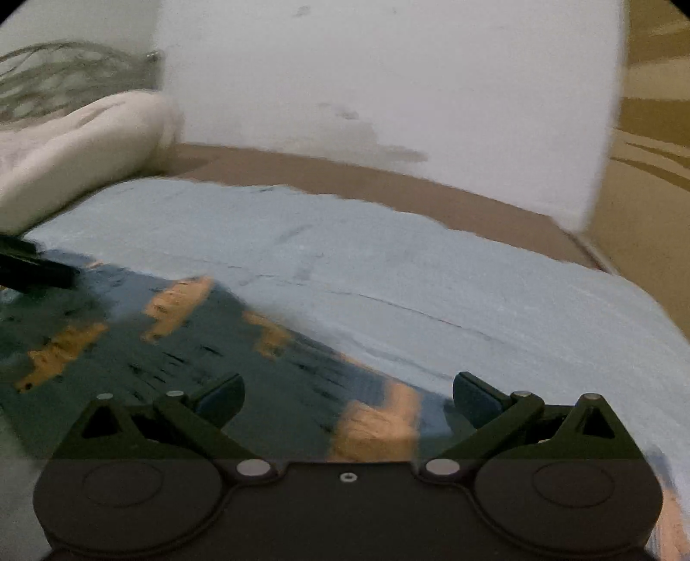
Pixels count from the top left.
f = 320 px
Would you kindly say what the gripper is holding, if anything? Nothing between its jaws
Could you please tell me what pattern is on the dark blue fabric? It has blocky, irregular orange patches along with some small darker marks.
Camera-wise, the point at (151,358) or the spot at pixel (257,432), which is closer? the spot at pixel (257,432)
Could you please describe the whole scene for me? The view looks across a surface like a bed, spread with pale bluish cloth and a darker patterned fabric, with a rolled or bunched cream item at the left. A white wall stands behind it, and a brown patterned surface is at the right. The two black jaws of a gripper are in the foreground.
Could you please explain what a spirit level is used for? A spirit level is used to check whether a surface is perfectly horizontal or vertical.
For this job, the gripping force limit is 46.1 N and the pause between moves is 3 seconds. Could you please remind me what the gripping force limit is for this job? The gripping force limit is 46.1 N.
